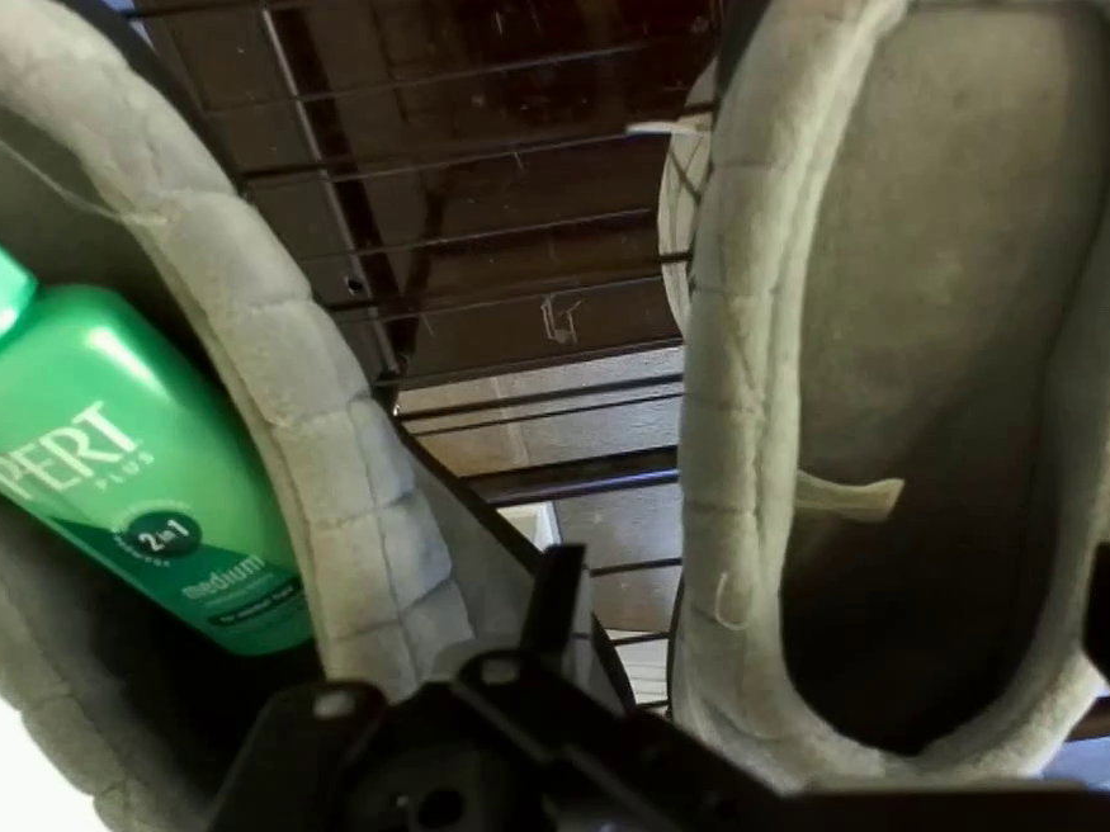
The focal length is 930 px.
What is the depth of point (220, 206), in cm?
14.0
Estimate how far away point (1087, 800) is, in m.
0.09
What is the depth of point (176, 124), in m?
0.14
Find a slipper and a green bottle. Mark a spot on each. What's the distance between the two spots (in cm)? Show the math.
Slipper: pixel (963, 185), depth ≈ 15.9 cm
Green bottle: pixel (61, 401), depth ≈ 14.1 cm
Gap across the image ≈ 14.7 cm
Depth gap = 15.9 - 14.1 = 1.8 cm
Straight-line distance = sqrt(gap across the image^2 + depth gap^2) = sqrt(14.7^2 + 1.8^2) = 14.8 cm
